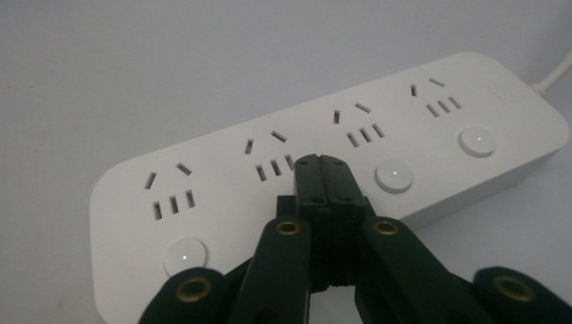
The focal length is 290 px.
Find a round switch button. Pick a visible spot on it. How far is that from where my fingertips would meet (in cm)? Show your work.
Where the fingertips would meet: pixel (308, 179), depth ~ 11.2 cm
Round switch button: pixel (394, 176), depth ~ 11.7 cm
Ahead = object depth - fingertip depth = 11.7 - 11.2 = 0.5 cm
Right of the fingertips ~ 3.5 cm
Down from the fingertips ~ -0.1 cm
Distance = sqrt(ahead**2 + right**2 + down**2) = sqrt(0.5**2 + 3.5**2 + (-0.1)**2) = 3.5 cm
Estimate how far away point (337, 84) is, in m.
0.190
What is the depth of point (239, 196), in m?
0.115
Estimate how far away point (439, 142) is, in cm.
12.8
